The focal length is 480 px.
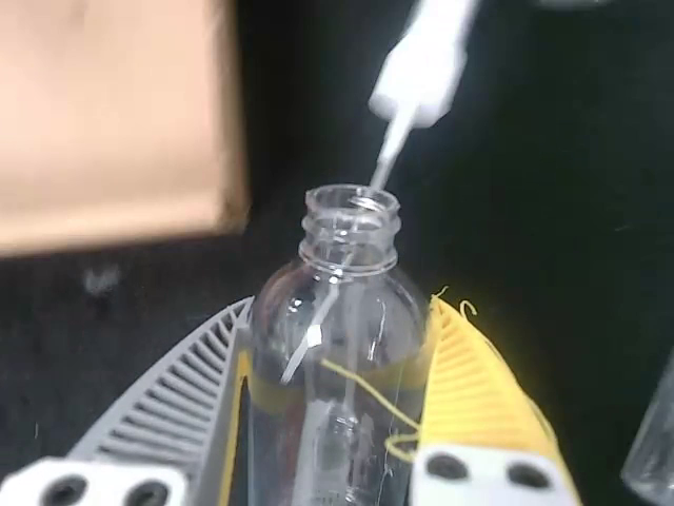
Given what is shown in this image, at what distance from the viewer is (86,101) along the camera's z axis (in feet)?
0.57

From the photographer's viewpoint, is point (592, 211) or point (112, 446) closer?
point (112, 446)

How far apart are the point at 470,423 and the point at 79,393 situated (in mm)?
147

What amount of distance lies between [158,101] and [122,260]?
0.195ft

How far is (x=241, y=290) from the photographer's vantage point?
17.5 cm

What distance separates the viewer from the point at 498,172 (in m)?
0.17

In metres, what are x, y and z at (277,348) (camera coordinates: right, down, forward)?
(-0.011, 0.022, 0.106)

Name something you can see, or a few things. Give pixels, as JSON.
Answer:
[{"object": "clear upright bottle", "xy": [342, 317]}]

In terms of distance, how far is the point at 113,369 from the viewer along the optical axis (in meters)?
0.17

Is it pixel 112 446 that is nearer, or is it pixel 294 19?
pixel 112 446

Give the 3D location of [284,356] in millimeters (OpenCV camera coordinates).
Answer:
(-9, 24, 105)

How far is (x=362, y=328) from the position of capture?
0.10 metres

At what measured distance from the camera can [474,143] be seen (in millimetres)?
175

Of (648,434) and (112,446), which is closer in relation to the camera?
(112,446)

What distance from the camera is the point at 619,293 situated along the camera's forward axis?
174mm

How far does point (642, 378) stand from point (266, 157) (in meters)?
0.16

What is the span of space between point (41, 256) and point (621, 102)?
21.8cm

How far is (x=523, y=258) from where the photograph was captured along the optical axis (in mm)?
175
